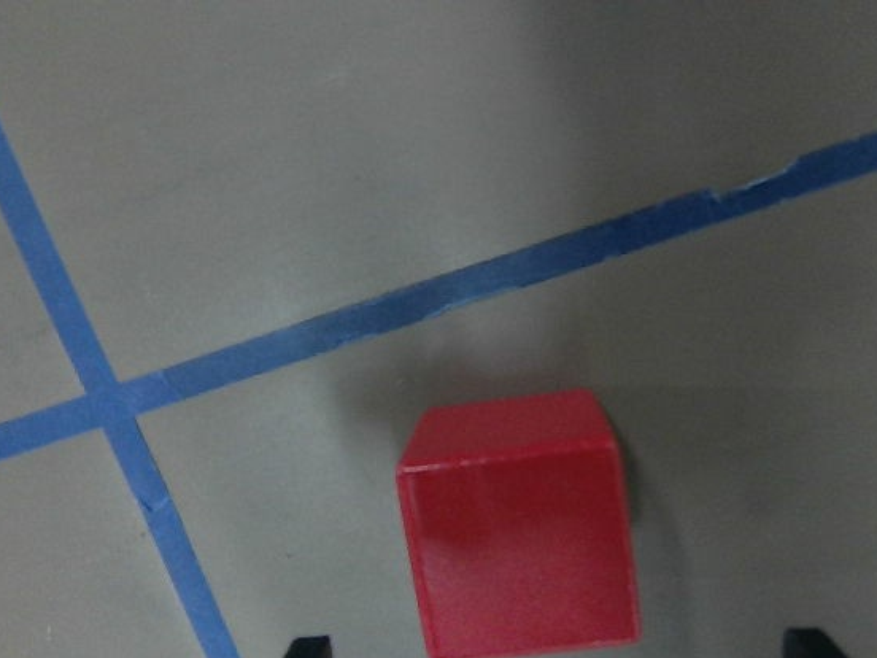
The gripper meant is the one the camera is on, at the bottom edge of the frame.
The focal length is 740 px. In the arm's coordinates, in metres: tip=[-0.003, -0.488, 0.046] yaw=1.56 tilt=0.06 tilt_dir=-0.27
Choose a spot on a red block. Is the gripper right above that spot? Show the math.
Red block: pixel (510, 483)
Where the gripper would land: (551, 637)
Offset right in the picture ≈ -0.008 m
Offset up in the picture ≈ 0.036 m
Picture right, in the arm's axes = (cos(yaw), sin(yaw)) = (cos(1.56), sin(1.56)) = (0.011, 1.000)
Picture up, in the arm's axes = (-sin(yaw), cos(yaw)) = (-1.000, 0.011)
Move = offset right × picture right + offset up × picture up = -0.008 × (0.011, 1.000) + 0.036 × (-1.000, 0.011) = (-0.036, -0.008) m
Target = tip + move = (-0.003, -0.488) + (-0.036, -0.008) = (-0.039, -0.496) m
Distance to move = √((-0.036)² + (-0.008)²) = 0.037 m
Lined up (within 0.02 m)? 0.037 ≥ 0.02, so no
